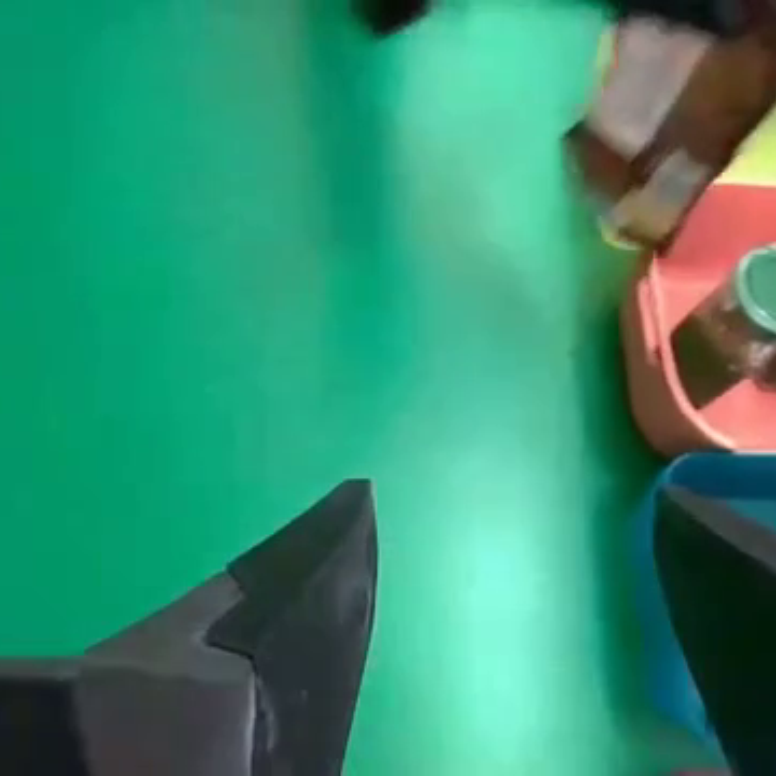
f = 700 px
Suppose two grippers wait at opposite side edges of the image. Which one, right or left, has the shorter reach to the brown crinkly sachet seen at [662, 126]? right
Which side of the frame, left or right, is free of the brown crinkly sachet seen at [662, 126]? left
